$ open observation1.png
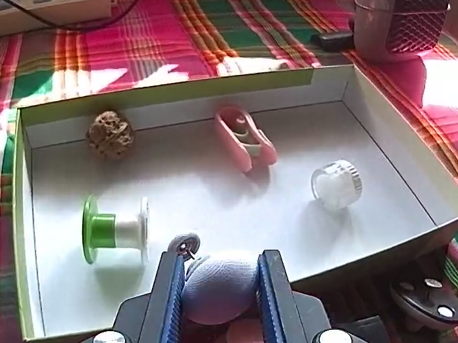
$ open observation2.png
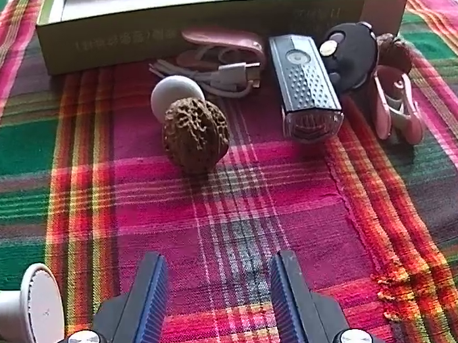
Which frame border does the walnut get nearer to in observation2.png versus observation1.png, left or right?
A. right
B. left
A. right

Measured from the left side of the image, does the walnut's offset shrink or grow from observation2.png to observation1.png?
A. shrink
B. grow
A. shrink

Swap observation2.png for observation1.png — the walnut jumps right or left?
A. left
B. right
A. left

